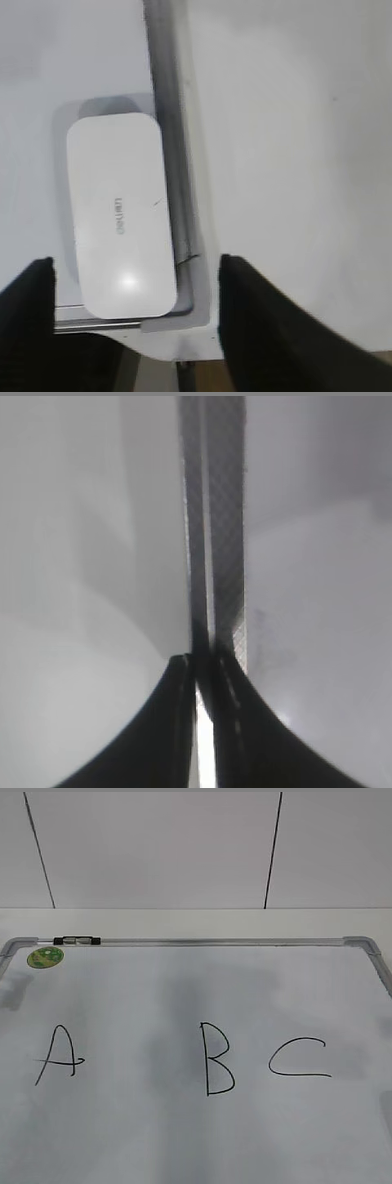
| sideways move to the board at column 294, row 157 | 12 cm right |
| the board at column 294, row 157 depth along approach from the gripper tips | 18 cm |
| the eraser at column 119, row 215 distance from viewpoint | 27 cm |
